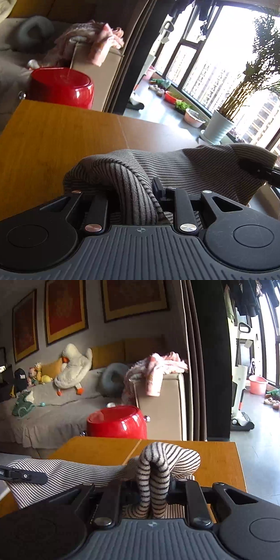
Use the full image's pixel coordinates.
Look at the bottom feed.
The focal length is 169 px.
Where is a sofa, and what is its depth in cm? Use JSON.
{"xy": [45, 413], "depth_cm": 136.5}
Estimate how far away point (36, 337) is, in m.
1.670
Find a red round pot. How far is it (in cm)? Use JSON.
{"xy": [116, 421], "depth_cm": 60.0}
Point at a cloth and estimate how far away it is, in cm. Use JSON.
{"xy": [161, 462], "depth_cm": 9.2}
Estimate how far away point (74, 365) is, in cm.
159.4
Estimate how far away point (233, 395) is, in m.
1.514
